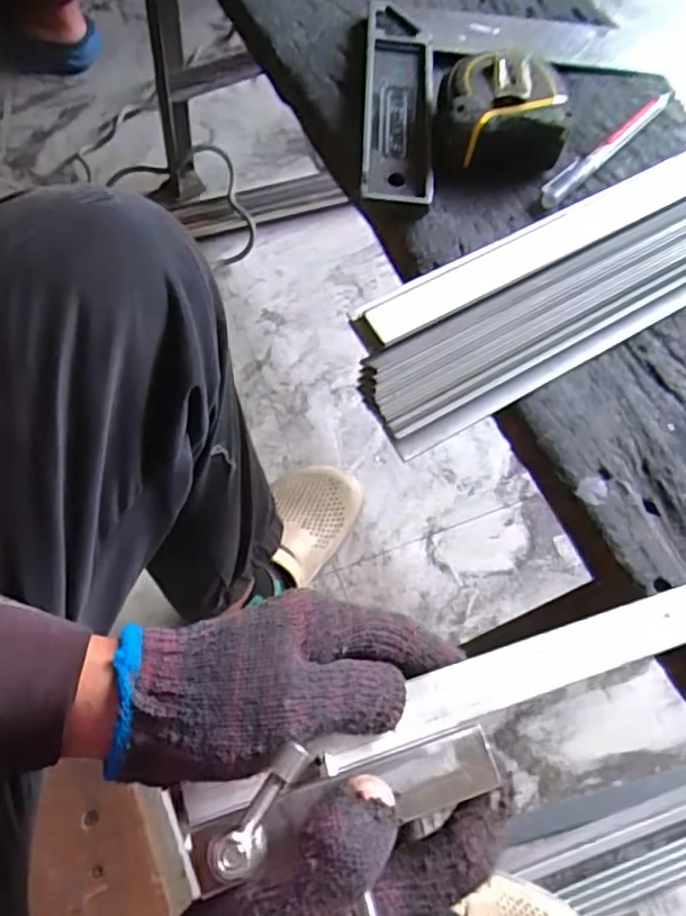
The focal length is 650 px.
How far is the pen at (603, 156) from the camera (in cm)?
43.6
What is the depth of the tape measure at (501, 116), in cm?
41.8
